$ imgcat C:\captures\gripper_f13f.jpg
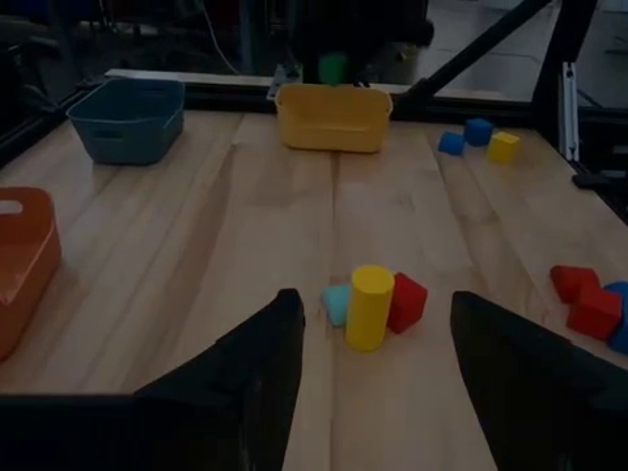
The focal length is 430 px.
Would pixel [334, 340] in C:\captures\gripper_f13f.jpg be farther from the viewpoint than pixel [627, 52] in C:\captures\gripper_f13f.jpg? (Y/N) N
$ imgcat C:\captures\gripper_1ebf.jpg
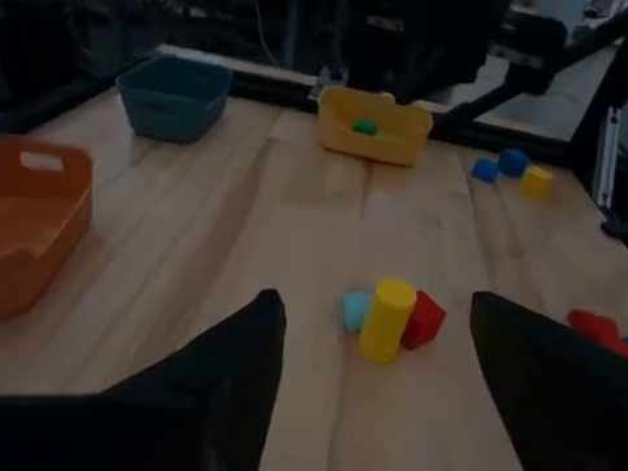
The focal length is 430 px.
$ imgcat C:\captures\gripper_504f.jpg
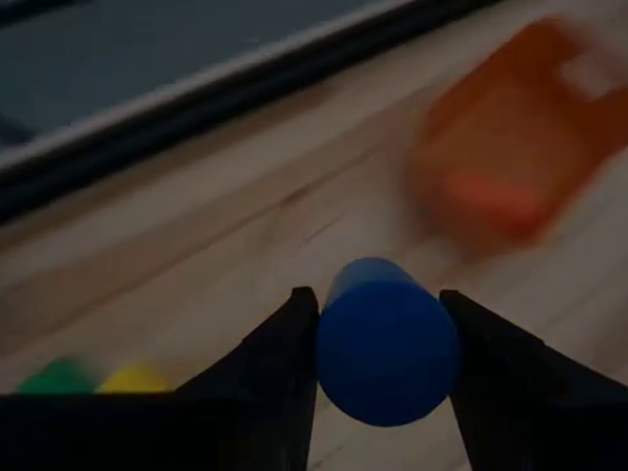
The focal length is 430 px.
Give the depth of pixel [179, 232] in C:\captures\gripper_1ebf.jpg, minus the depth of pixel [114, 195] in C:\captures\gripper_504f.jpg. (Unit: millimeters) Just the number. 146
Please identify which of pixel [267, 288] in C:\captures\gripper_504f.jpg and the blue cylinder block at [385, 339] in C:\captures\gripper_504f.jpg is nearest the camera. blue cylinder block at [385, 339] in C:\captures\gripper_504f.jpg
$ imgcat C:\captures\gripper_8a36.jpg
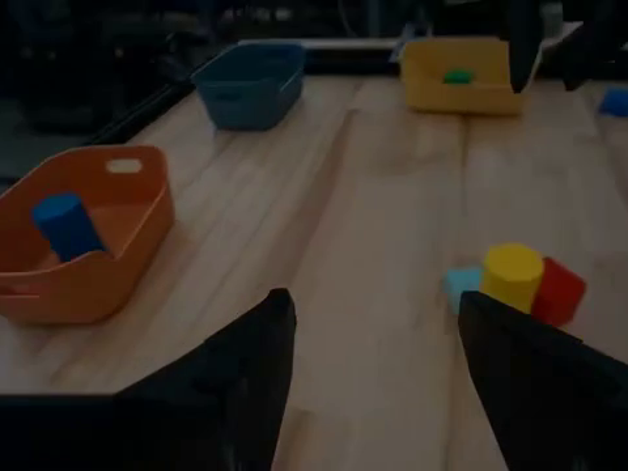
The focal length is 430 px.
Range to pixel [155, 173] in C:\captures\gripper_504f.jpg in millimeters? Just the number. 256
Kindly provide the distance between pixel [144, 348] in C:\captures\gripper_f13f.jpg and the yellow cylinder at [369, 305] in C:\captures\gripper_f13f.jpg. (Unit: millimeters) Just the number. 164
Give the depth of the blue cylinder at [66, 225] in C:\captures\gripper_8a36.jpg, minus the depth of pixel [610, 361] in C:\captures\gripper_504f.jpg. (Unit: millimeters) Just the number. 40
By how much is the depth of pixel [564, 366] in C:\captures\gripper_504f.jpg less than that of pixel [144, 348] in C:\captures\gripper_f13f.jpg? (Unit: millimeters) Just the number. 246
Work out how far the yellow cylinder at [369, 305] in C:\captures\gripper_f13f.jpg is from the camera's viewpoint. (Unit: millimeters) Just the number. 281
